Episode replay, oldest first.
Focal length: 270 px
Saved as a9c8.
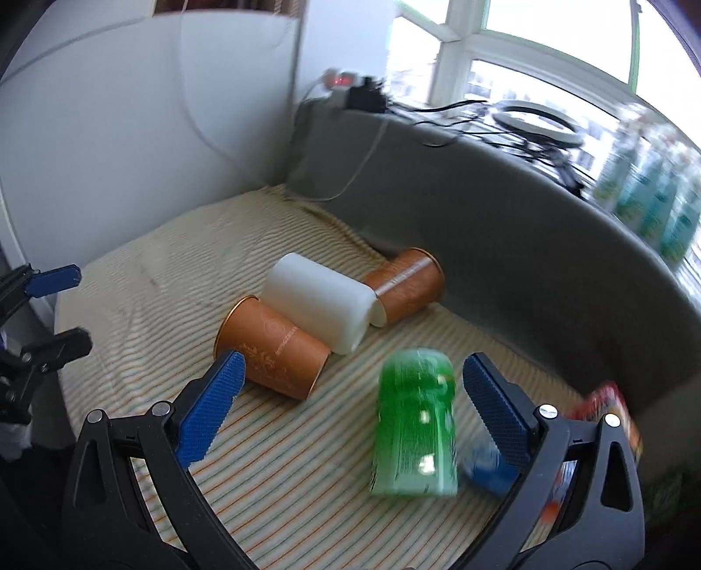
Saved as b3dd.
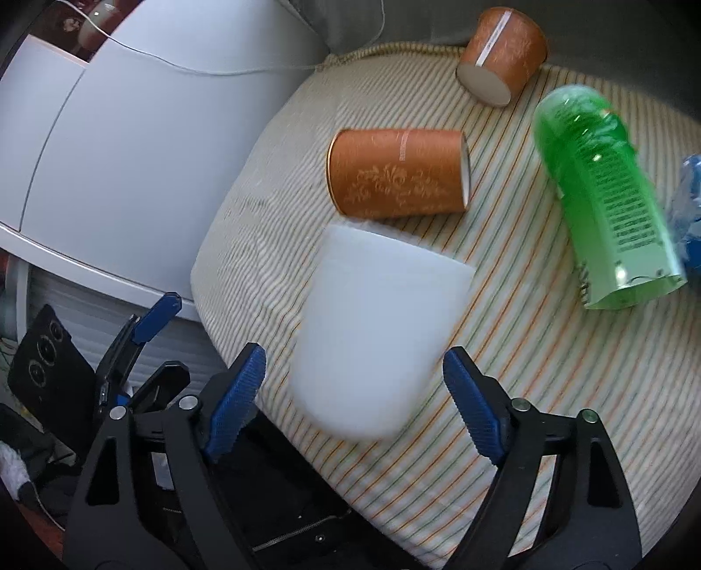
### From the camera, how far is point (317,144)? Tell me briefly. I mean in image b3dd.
Point (317,144) is at a depth of 0.288 metres.

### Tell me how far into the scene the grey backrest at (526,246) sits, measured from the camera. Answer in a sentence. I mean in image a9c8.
The photo places the grey backrest at (526,246) at a depth of 0.286 metres.

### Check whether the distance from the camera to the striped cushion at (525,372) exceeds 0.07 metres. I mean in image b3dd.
yes

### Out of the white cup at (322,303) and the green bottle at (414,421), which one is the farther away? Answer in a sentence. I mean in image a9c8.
Of the white cup at (322,303) and the green bottle at (414,421), the more remote from the camera is the white cup.

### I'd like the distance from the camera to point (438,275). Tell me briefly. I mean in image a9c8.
The camera's distance to point (438,275) comes out to 0.295 metres.

